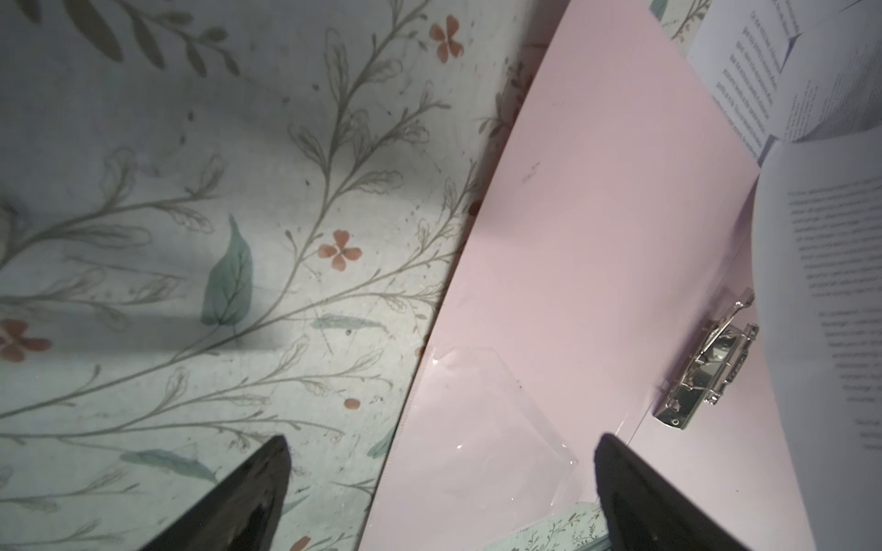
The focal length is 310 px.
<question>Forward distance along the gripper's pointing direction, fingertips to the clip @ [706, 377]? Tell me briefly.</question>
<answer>14.6cm along the approach axis.</answer>
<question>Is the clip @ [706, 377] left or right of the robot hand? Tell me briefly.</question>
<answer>Right!</answer>
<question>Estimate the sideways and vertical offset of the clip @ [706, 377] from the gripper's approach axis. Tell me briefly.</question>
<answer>Move 24.0cm to the right and 11.2cm down.</answer>
